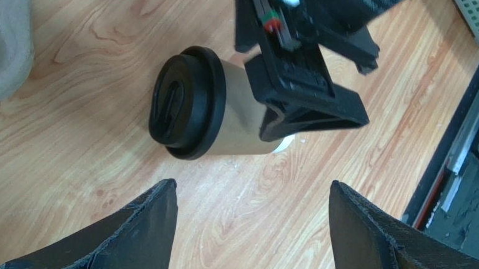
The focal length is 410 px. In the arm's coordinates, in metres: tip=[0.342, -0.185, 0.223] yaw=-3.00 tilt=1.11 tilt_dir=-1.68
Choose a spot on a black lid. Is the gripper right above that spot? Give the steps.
Black lid: pixel (188, 100)
Going straight down, the gripper lands at: (140, 204)
Gap right in the picture ≈ 0.015 m
Gap up in the picture ≈ 0.073 m
Picture right, in the arm's axes = (cos(yaw), sin(yaw)) = (cos(-3.00), sin(-3.00)) = (-0.990, -0.141)
Picture up, in the arm's axes = (-sin(yaw), cos(yaw)) = (0.141, -0.990)
Move = gap right · picture right + gap up · picture up = 0.015 · (-0.990, -0.141) + 0.073 · (0.141, -0.990) = (-0.005, -0.074) m
Target = tip + move = (0.342, -0.185) + (-0.005, -0.074) = (0.337, -0.259) m
Distance to move = √((-0.005)² + (-0.074)²) = 0.074 m
Lined up (within 0.02 m)? 0.074 ≥ 0.02, so no
